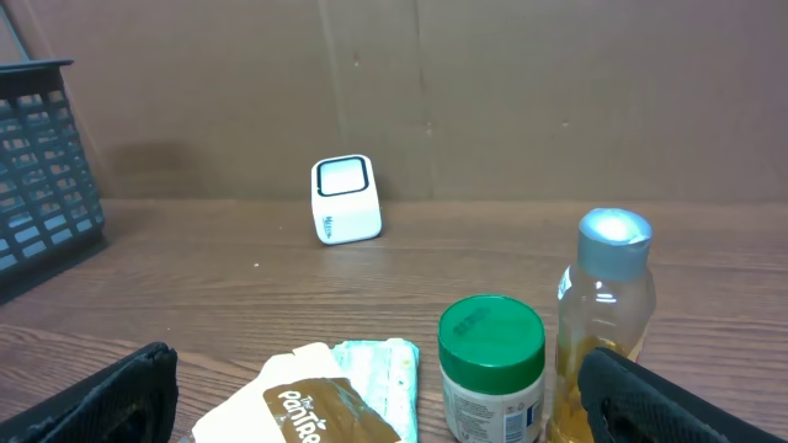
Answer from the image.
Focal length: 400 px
If the scanner near (342, 199) were perfectly sharp in this shot, would any blur on the jar near (491, 368) come from it being in front of the focus or behind the focus?
=> In front of the focus.
Which horizontal direction in the camera image points from the scanner near (342, 199) toward the jar near (491, 368): left or right?
=> Right.
In top-left-origin pixel coordinates, is the y of the jar near (491, 368) minus the y of the scanner near (342, 199) negative or positive?
=> Positive.
Which piece, right or left, would the jar near (491, 368) land in if the picture were sliced top to bottom at a point between the jar near (491, 368) and the scanner near (342, 199)?
=> Right.
